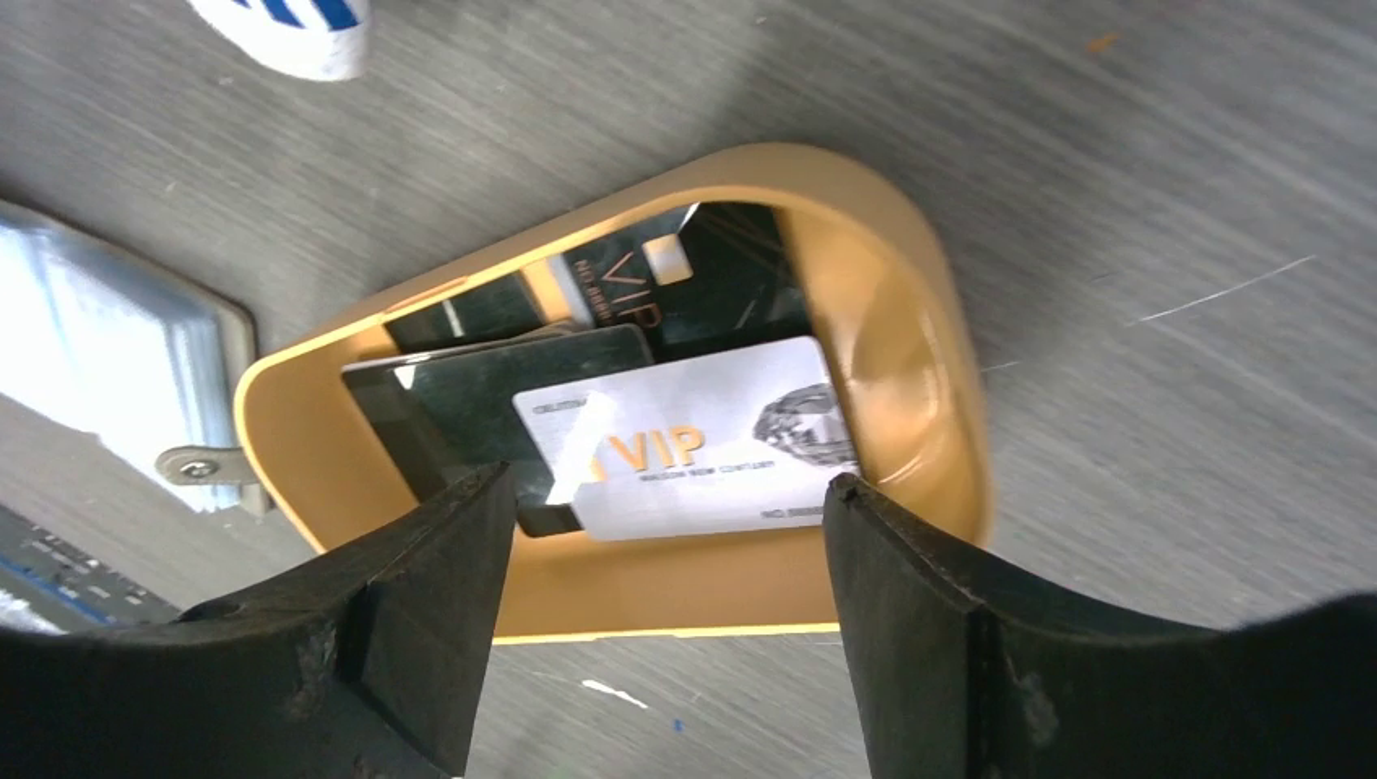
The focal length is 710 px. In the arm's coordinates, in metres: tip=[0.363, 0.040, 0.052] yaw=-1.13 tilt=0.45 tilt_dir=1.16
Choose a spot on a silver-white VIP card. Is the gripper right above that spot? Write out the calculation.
Silver-white VIP card: pixel (695, 445)
Spot straight below the gripper: (708, 404)
Error right in the image ≈ -0.003 m
Error up in the image ≈ -0.013 m
Image right, in the arm's axes = (cos(yaw), sin(yaw)) = (cos(-1.13), sin(-1.13)) = (0.427, -0.904)
Image up, in the arm's axes = (-sin(yaw), cos(yaw)) = (0.904, 0.427)
Move = error right · image right + error up · image up = -0.003 · (0.427, -0.904) + (-0.013) · (0.904, 0.427) = (-0.013, -0.003) m
Goal = tip + move = (0.363, 0.040) + (-0.013, -0.003) = (0.350, 0.037) m
Length of the move = √((-0.013)² + (-0.003)²) = 0.013 m
Lined up (within 0.02 m)? 0.013 < 0.02, so yes
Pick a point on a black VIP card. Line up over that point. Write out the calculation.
Black VIP card: pixel (432, 401)
Spot straight below the gripper: (708, 404)
Error right in the image ≈ -0.083 m
Error up in the image ≈ -0.015 m
Image right, in the arm's axes = (cos(yaw), sin(yaw)) = (cos(-1.13), sin(-1.13)) = (0.427, -0.904)
Image up, in the arm's axes = (-sin(yaw), cos(yaw)) = (0.904, 0.427)
Move = error right · image right + error up · image up = -0.083 · (0.427, -0.904) + (-0.015) · (0.904, 0.427) = (-0.049, 0.069) m
Goal = tip + move = (0.363, 0.040) + (-0.049, 0.069) = (0.314, 0.109) m
Length of the move = √((-0.049)² + 0.069²) = 0.085 m
Lined up before moving (within 0.02 m)? 0.085 ≥ 0.02, so no
